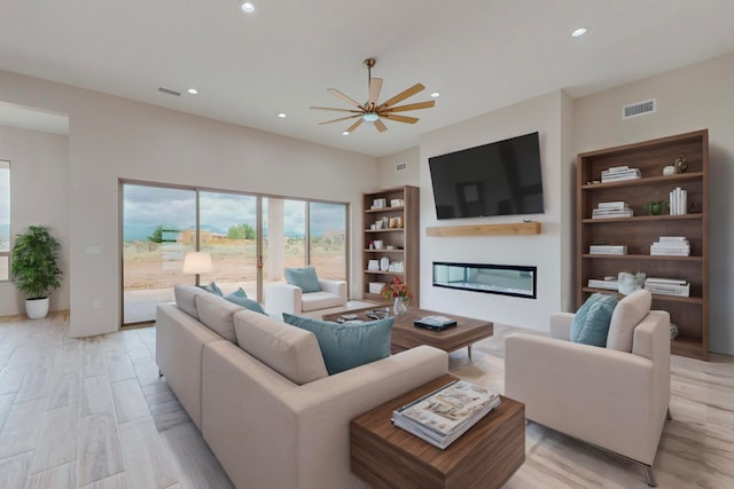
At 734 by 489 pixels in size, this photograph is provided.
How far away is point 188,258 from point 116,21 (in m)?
2.51

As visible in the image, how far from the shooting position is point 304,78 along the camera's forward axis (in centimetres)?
384

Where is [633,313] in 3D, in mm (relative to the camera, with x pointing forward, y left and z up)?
(1819, -1503, -388)

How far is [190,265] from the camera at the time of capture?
412 cm

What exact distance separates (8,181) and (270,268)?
4389mm

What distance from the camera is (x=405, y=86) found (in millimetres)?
4035

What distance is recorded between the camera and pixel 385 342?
1640 millimetres

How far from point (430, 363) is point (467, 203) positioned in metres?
3.87

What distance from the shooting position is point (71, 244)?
13.3 feet

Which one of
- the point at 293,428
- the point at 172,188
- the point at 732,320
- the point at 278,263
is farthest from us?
the point at 278,263

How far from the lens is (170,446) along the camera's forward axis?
1.95 metres

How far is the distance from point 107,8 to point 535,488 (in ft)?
14.8

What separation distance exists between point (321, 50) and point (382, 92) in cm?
111

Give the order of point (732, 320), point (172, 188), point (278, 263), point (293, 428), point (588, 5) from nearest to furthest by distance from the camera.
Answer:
point (293, 428)
point (588, 5)
point (732, 320)
point (172, 188)
point (278, 263)

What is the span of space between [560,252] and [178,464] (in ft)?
14.4

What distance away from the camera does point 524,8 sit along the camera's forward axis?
2.68 meters

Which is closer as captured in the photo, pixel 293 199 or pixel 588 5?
pixel 588 5

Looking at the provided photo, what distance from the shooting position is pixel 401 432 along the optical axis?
1.19 metres

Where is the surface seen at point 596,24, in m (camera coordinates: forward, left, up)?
(2.87, -2.04, 1.96)

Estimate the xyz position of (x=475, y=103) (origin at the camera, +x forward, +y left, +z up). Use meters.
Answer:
(4.54, -1.53, 1.99)

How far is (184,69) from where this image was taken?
12.0ft

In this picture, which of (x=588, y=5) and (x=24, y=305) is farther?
(x=24, y=305)

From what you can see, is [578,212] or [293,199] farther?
[293,199]
